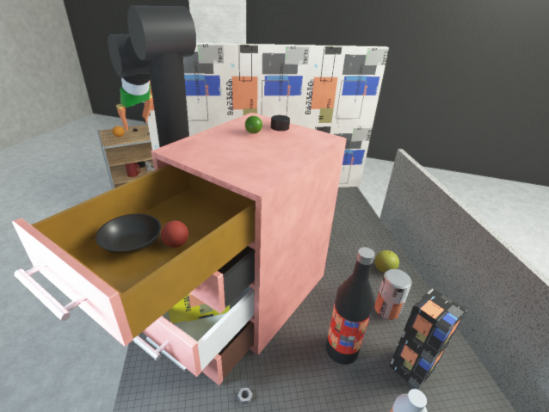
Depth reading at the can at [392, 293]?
Maybe 0.811 metres.
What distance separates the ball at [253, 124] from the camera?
Its depth is about 0.726 metres.
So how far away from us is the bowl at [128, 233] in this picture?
That's 0.594 metres.
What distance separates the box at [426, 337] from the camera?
Depth: 0.645 metres.
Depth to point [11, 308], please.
Close to 1.867 metres.
